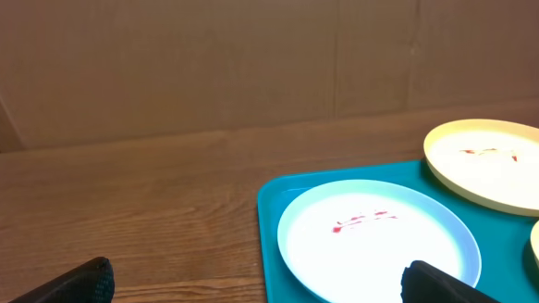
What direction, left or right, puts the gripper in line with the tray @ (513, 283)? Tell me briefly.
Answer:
Right, judging by the image.
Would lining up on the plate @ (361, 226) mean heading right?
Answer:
yep
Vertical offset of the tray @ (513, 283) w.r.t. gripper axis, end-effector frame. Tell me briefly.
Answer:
Estimate: 133 millimetres down.
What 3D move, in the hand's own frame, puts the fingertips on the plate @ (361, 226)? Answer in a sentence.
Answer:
It's 114 millimetres right, 133 millimetres down and 200 millimetres forward.
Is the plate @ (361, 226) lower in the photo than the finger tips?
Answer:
Nope.
